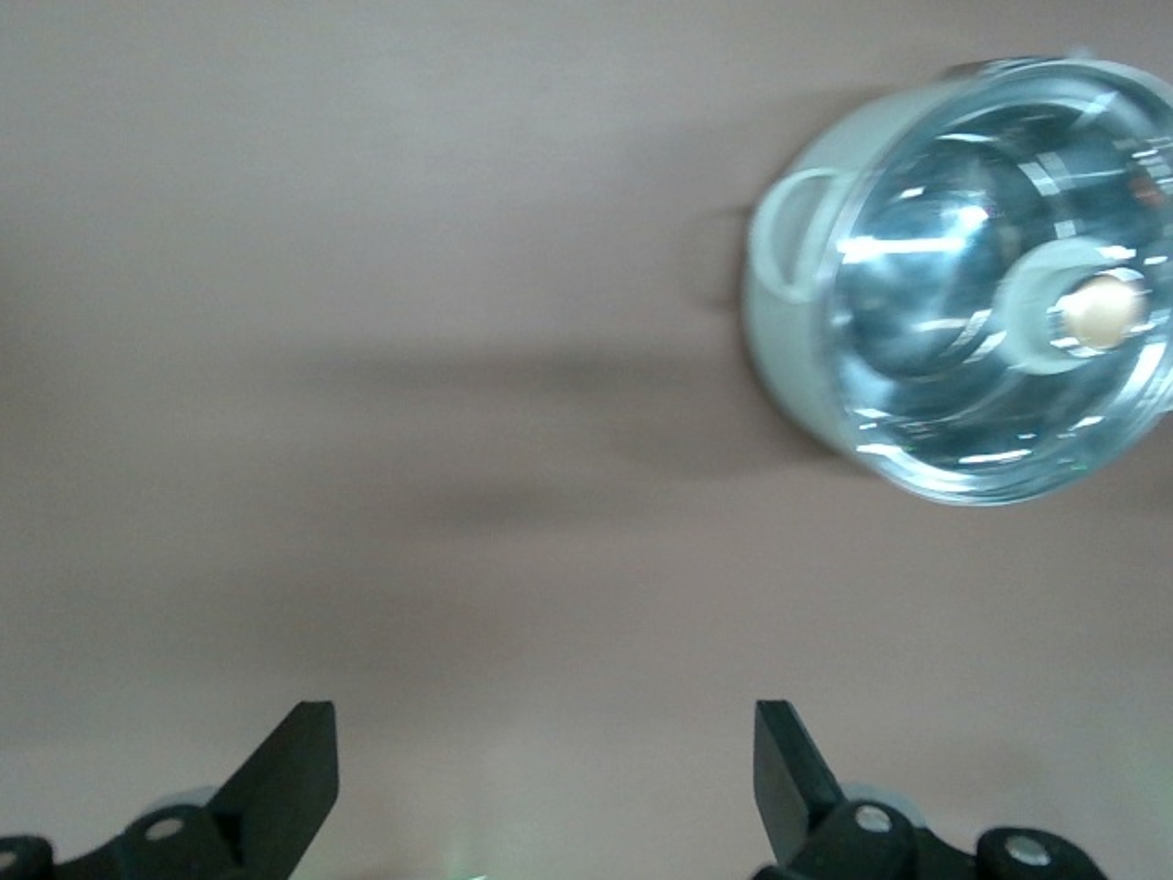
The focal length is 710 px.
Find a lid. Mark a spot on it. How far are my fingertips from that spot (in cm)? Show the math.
Where the fingertips would meet: at (547, 716), depth ≈ 16.4 cm
Lid: at (1016, 187), depth ≈ 43.9 cm
Ahead = object depth − fingertip depth = 43.9 − 16.4 = 27.5 cm
Right of the fingertips ≈ 27.5 cm
Down from the fingertips ≈ -22.4 cm
Distance = √(ahead² + right² + down²) = √(27.5² + 27.5² + (-22.4)²) = 44.9 cm
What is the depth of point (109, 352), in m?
0.466
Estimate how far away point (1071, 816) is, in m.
0.703
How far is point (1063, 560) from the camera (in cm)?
61.0
